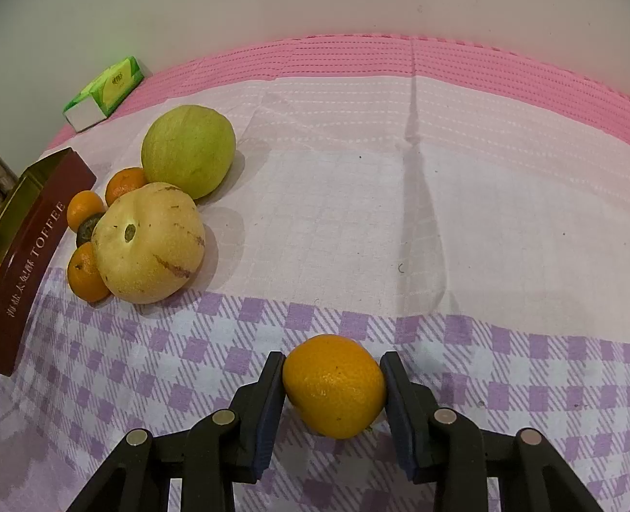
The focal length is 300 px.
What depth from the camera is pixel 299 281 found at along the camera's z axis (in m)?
0.148

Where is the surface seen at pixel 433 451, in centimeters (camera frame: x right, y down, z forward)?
(3.1, 5.1, 6.2)

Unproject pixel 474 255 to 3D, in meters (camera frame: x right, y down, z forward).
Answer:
(0.081, -0.002, 0.138)

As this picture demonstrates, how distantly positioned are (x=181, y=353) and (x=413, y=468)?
0.123 m

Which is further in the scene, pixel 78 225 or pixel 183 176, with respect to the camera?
pixel 78 225

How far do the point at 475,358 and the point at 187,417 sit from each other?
0.134 meters

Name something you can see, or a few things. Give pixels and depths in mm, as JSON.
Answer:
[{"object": "cloth", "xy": [431, 226], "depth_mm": 143}]

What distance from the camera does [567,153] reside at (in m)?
0.173

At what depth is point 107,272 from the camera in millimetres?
125

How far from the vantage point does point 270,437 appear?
77 millimetres

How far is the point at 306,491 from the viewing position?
9.5 centimetres

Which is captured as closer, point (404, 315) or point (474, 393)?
point (474, 393)

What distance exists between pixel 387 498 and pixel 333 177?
6.89 inches

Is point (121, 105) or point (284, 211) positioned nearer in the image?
point (284, 211)

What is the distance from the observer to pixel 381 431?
0.344 ft

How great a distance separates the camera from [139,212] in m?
0.130

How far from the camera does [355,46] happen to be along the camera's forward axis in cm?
30.7
